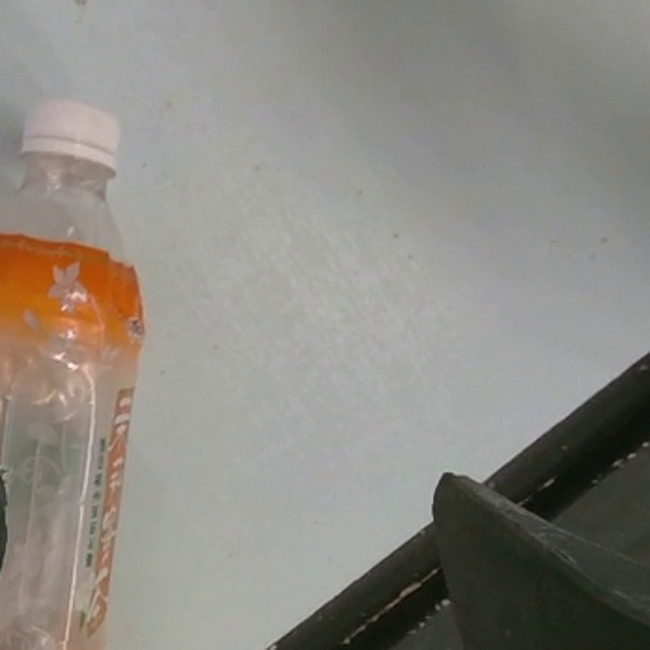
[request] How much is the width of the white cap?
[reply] Around 1.5 centimetres.
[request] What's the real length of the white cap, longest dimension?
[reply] Around 2.8 centimetres.
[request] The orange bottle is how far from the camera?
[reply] Around 21.1 centimetres.
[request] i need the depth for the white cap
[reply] Around 22.5 centimetres.
